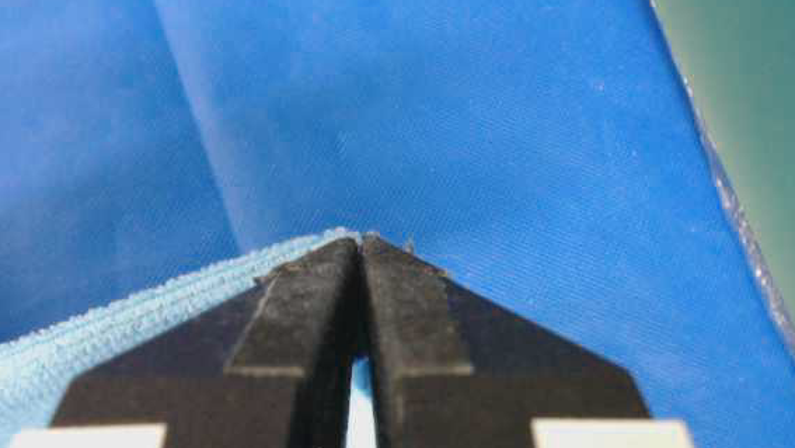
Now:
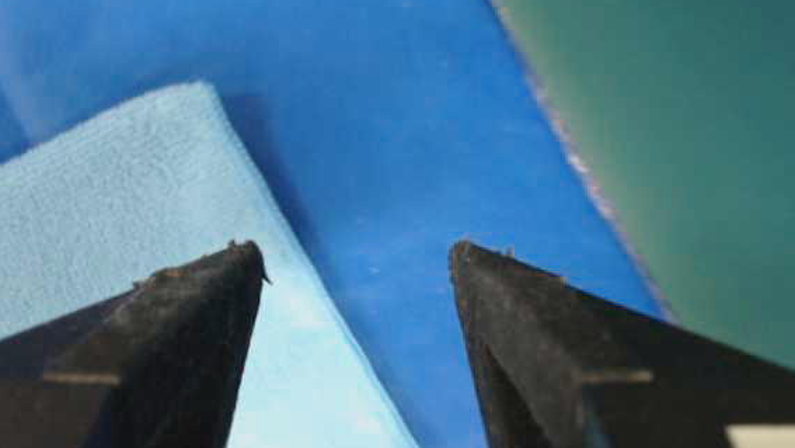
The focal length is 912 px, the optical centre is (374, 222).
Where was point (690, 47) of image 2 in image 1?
out of view
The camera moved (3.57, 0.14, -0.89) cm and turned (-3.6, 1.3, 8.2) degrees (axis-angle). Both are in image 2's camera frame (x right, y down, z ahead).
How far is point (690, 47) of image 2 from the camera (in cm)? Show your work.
Same point in image 1: out of view, so can't triangulate
Estimated depth ≈ 24.7 cm
